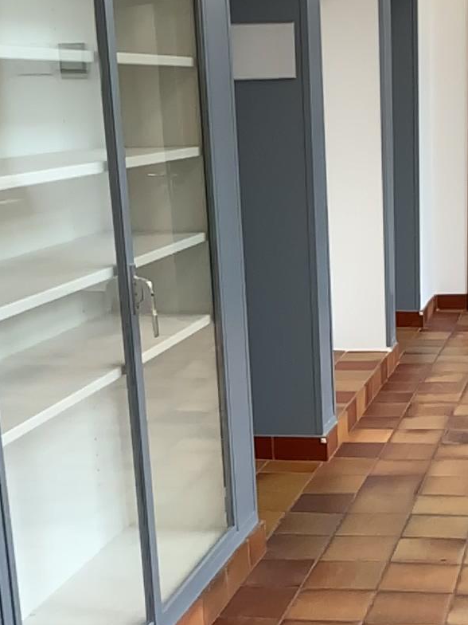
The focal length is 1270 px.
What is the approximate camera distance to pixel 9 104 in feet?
11.6

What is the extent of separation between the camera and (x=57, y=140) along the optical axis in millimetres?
3528

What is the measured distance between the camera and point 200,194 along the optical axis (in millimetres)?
3786

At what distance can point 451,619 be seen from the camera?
369cm

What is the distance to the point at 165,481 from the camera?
3.98m

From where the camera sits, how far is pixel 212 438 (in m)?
4.08

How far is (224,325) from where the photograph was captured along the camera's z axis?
13.2 feet

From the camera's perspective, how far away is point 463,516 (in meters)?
4.59

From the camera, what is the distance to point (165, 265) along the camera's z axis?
362 cm

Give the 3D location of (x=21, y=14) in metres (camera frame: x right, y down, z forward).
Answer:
(-0.55, -0.77, 3.53)
